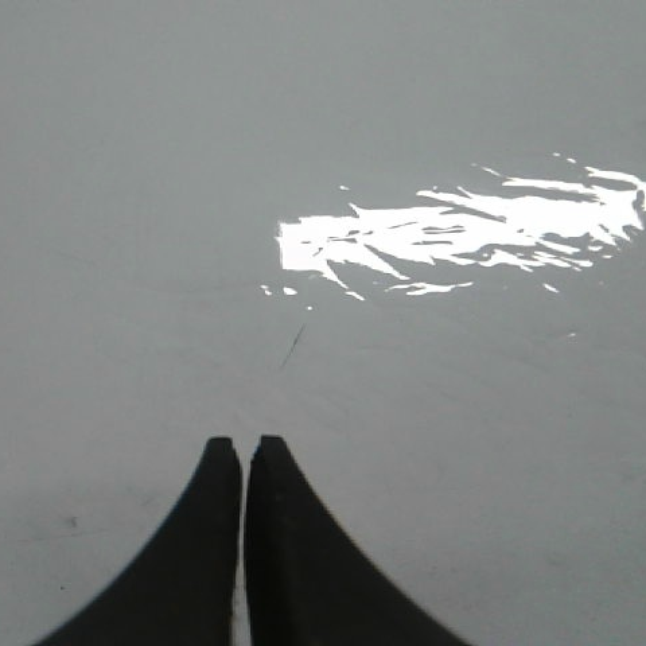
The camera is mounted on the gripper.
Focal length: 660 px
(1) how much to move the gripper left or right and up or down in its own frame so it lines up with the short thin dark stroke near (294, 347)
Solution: Right 18mm; down 20mm.
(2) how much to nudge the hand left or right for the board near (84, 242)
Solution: Left 55mm.
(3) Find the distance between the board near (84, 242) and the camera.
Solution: About 235mm.
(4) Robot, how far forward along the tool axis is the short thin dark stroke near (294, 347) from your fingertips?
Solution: About 100mm.
